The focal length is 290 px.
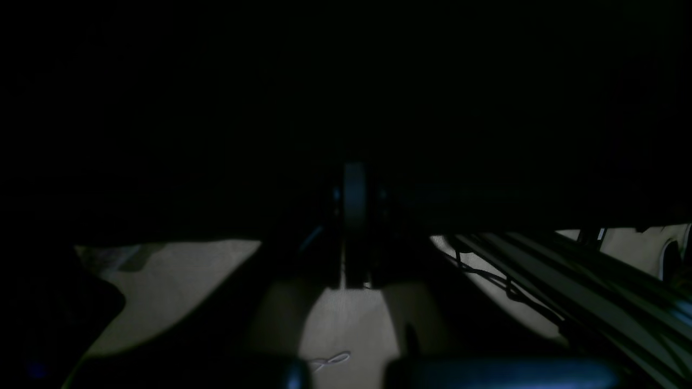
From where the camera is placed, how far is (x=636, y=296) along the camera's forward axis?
251 mm

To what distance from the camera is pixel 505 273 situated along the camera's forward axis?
381 millimetres

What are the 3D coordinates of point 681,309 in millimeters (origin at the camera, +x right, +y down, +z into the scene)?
(261, 89, 226)

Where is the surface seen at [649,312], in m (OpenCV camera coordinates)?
(0.251, 0.097, 0.242)

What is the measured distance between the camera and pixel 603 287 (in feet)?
0.886

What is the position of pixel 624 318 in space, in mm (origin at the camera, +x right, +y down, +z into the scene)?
(242, 107, 256)

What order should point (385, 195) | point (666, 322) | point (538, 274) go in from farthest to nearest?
point (538, 274) → point (666, 322) → point (385, 195)

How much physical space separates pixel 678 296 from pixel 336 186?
0.322 meters

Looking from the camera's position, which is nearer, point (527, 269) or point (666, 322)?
point (666, 322)

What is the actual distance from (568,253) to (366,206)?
1.036 feet

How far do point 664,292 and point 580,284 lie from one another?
0.058m

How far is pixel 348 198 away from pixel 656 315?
0.309 m

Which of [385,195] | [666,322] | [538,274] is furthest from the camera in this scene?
[538,274]

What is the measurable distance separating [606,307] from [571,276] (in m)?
0.037

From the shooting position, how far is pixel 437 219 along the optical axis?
5.44 inches

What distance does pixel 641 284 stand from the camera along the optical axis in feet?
0.843

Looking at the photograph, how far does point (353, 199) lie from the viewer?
0.308 feet

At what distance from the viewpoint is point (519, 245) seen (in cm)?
35.3

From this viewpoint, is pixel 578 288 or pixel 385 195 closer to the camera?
pixel 385 195

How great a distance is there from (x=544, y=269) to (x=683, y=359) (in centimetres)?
12.0

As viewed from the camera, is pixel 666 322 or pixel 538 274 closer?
pixel 666 322

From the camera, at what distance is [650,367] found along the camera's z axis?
0.795 ft

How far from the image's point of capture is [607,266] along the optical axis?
0.281 m
